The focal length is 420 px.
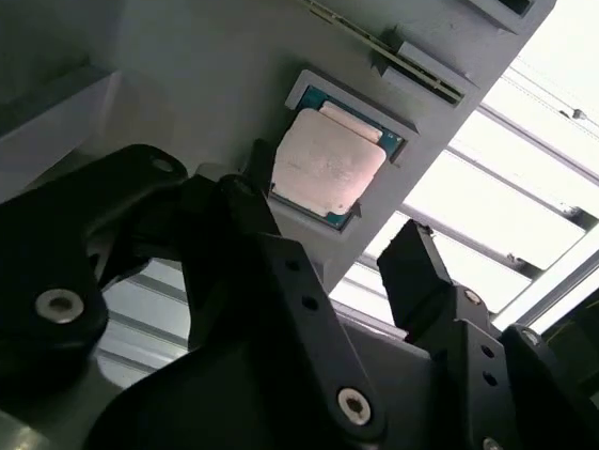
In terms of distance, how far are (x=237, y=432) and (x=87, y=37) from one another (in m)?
0.176

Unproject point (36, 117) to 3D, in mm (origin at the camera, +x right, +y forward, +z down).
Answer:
(-84, 135, -35)

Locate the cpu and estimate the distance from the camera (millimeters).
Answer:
(327, 166), 186 millimeters

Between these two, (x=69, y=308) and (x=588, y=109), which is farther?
(x=588, y=109)

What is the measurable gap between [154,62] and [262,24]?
49mm

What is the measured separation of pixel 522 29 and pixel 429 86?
0.116 ft

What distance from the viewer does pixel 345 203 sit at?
7.69 inches

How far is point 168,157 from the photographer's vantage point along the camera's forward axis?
0.109m

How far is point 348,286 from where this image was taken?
0.827 ft

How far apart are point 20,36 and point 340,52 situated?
0.436ft

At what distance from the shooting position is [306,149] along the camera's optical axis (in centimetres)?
18.2

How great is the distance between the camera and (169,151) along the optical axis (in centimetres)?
20.1

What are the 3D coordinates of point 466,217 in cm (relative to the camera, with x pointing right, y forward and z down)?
(8.9, 22.2, -0.4)

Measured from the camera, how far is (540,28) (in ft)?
0.563

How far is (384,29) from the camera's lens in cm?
16.7

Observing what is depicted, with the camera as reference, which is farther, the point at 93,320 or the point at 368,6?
the point at 368,6

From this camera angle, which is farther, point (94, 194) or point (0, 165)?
point (0, 165)

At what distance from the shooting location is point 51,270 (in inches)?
2.58
